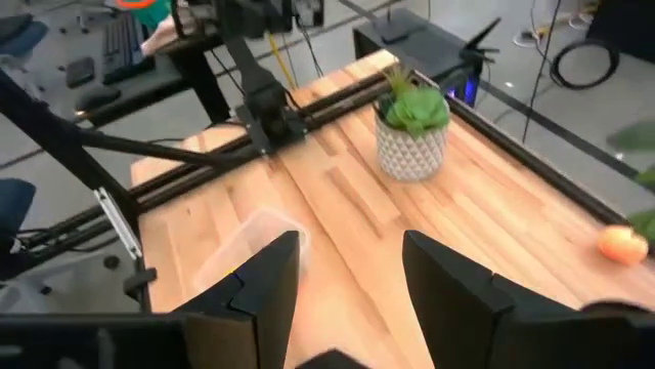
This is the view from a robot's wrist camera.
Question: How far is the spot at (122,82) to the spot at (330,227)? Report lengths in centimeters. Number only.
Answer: 81.8

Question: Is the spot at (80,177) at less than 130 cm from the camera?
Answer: yes

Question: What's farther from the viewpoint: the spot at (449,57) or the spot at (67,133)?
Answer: spot at (449,57)

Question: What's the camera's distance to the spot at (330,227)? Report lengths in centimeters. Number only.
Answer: 62.2

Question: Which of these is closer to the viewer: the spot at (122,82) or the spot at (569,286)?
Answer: spot at (569,286)

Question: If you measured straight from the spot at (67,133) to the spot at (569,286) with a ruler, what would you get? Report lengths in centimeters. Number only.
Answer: 84.4

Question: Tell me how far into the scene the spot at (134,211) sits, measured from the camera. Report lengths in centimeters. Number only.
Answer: 71.3

